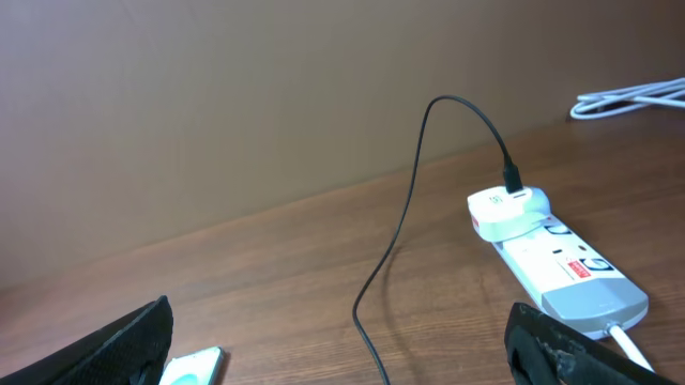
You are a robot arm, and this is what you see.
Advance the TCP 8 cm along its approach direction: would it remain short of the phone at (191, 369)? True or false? true
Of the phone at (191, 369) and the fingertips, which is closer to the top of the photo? the fingertips
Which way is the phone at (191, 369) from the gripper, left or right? left
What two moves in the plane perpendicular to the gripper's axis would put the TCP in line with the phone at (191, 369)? left: 15.3 cm, down: 24.1 cm
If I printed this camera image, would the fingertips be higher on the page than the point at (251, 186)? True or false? false
